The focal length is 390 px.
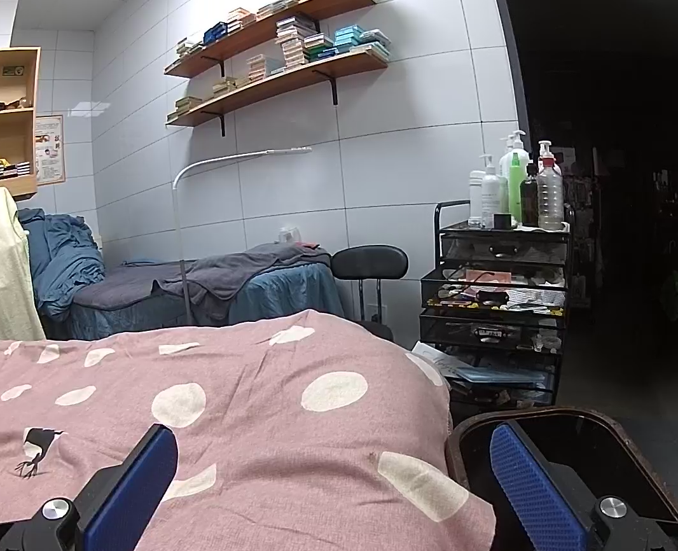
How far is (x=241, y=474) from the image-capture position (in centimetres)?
26.2

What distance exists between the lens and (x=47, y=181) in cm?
238.9

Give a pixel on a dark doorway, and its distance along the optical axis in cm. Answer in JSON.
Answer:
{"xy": [612, 161], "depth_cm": 257.2}

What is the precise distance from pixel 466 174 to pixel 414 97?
1.182 feet

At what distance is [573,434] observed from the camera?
38.6cm

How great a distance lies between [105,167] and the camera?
2.622 metres

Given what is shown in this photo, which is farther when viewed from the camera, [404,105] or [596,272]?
[596,272]

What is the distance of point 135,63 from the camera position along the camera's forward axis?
2229 millimetres

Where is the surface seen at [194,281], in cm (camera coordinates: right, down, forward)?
(-44.4, 1.2, 114.8)

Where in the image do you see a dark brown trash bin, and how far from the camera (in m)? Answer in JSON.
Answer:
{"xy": [638, 473], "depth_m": 0.269}

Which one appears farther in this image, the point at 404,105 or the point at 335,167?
the point at 335,167

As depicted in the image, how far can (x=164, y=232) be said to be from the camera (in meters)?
2.312

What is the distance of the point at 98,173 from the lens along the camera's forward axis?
8.858 ft

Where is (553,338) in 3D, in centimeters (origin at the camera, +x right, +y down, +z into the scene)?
(45.2, 12.3, 73.0)

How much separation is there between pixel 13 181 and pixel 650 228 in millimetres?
4396

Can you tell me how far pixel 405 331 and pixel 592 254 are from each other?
2.270 metres

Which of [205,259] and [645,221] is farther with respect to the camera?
[645,221]

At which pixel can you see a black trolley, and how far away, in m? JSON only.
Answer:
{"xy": [495, 314], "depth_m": 0.774}

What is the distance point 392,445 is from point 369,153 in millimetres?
1392

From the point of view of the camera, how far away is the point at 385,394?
0.377 meters
